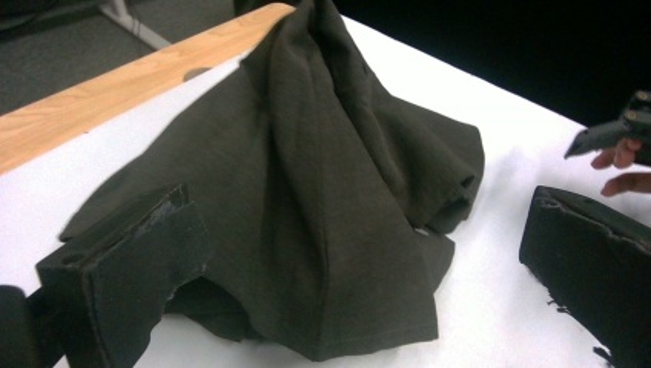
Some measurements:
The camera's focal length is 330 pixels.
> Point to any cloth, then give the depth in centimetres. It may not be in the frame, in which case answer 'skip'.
(330, 190), 19cm
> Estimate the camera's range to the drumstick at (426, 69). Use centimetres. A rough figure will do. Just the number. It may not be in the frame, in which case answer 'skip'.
skip
